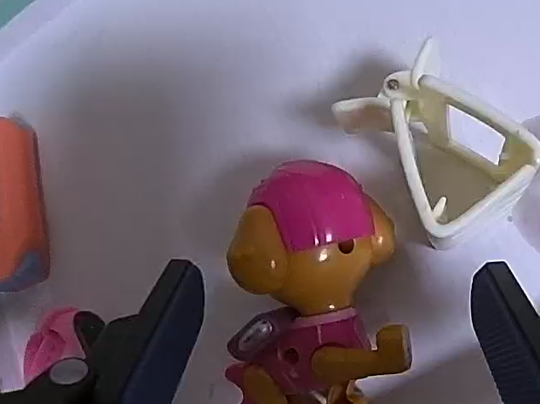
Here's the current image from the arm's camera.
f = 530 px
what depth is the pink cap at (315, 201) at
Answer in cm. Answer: 12.8 cm
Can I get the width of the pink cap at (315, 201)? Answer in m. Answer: 0.024 m
